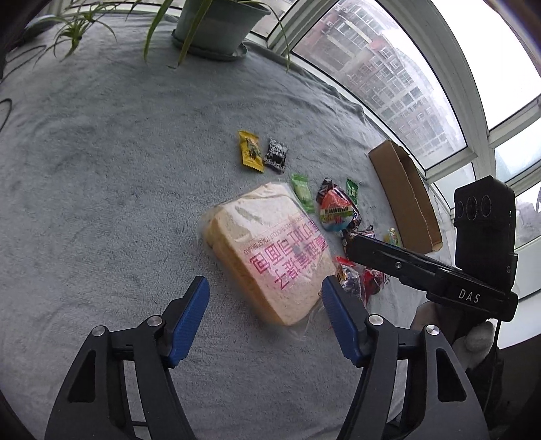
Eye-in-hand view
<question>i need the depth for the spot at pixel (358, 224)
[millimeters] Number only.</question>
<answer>272</answer>
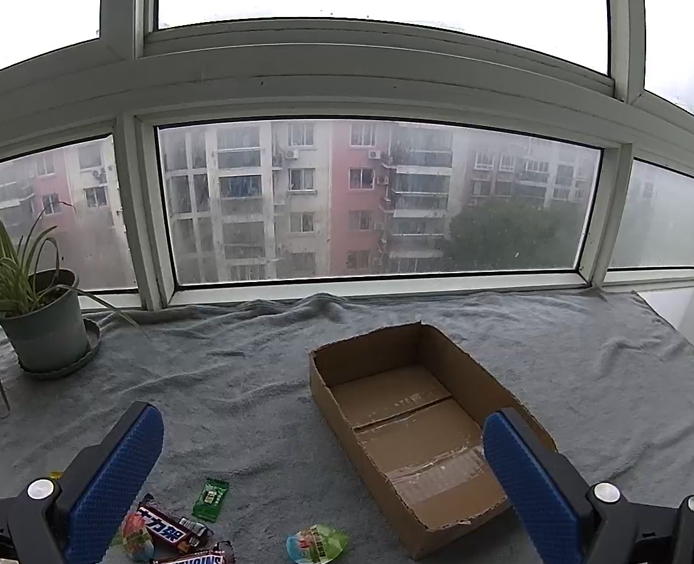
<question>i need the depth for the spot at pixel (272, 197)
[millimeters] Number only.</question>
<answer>605</answer>
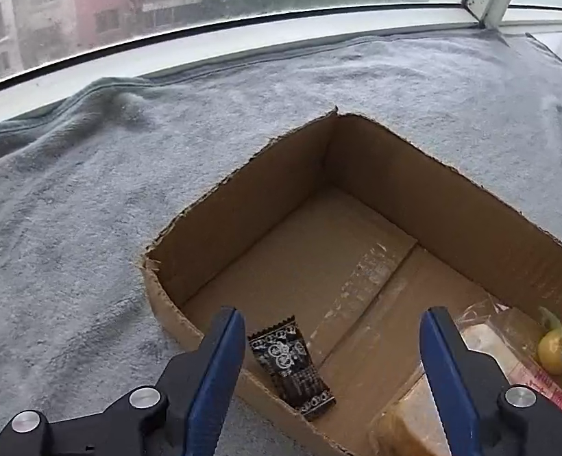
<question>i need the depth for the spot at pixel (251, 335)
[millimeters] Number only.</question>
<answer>213</answer>
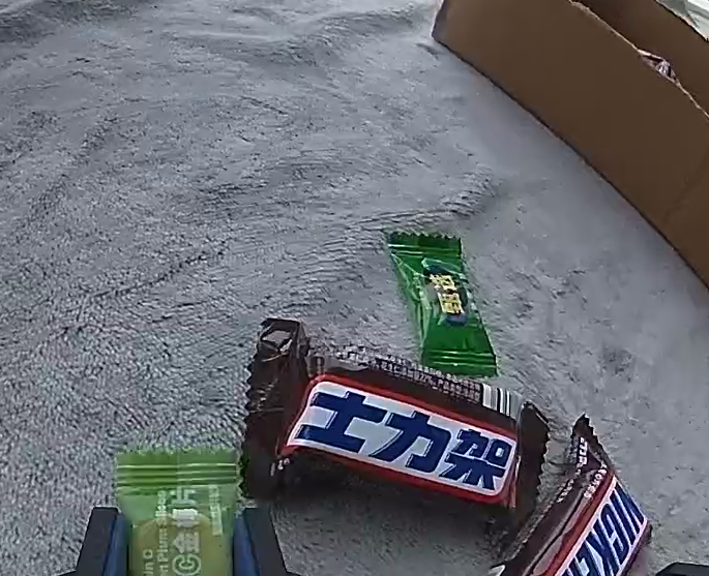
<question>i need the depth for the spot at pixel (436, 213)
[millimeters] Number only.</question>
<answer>212</answer>
